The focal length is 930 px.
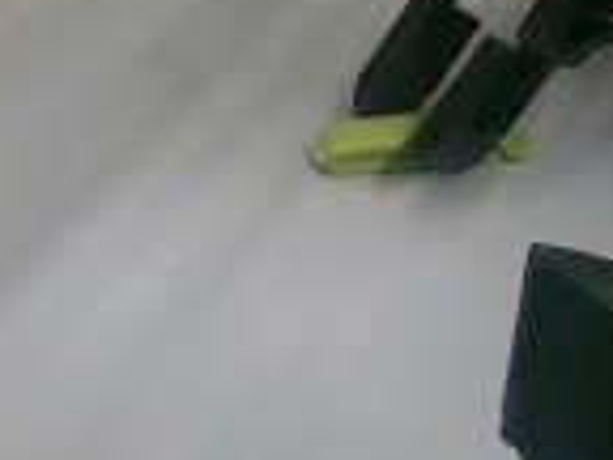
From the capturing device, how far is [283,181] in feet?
0.916

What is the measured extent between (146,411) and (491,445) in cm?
8.2

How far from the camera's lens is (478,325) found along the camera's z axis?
25.5 centimetres

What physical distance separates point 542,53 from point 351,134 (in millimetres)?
56

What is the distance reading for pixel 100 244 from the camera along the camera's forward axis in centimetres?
25.1

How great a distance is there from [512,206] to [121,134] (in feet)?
0.386

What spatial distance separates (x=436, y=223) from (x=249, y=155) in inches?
2.29

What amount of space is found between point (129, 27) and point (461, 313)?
15.0 cm

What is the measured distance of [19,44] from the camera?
304 millimetres

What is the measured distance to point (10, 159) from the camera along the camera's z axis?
267 millimetres

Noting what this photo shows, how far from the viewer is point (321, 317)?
0.247 meters

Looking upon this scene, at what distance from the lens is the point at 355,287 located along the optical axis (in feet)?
0.840

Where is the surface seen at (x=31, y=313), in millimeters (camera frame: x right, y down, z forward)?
(-71, 22, 231)

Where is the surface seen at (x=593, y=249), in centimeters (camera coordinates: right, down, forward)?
(7.8, 0.5, 28.0)

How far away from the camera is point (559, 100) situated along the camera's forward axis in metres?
0.324

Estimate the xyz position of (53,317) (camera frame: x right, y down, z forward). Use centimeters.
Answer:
(-6.6, 2.3, 23.2)

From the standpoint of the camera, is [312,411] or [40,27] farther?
[40,27]

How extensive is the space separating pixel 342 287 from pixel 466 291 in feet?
0.109

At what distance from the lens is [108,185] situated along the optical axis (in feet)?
0.872
